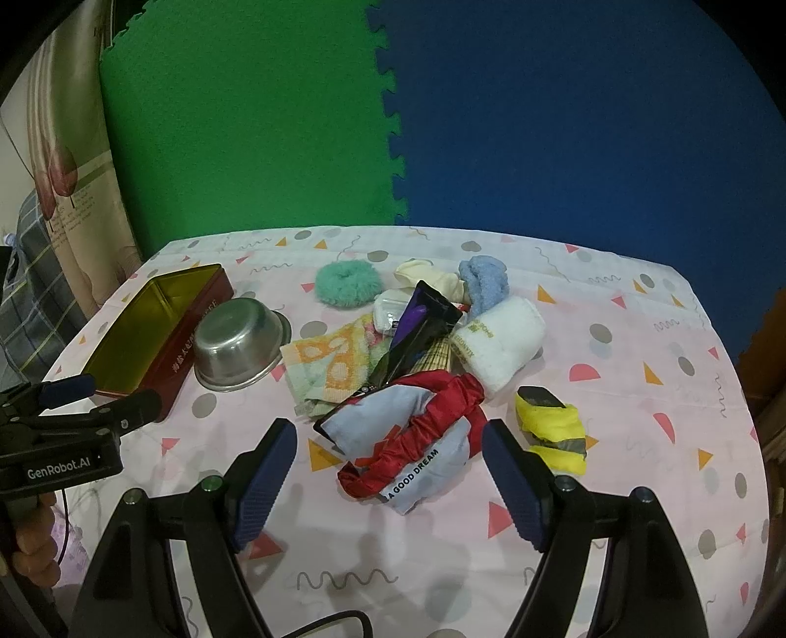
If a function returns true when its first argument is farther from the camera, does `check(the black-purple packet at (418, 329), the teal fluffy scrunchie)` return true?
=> No.
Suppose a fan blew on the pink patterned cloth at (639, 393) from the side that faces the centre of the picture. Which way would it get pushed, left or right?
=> Right.
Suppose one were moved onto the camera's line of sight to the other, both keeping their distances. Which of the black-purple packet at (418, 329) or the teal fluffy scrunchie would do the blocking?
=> The black-purple packet.
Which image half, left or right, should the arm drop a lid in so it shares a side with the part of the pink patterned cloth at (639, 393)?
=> Right.
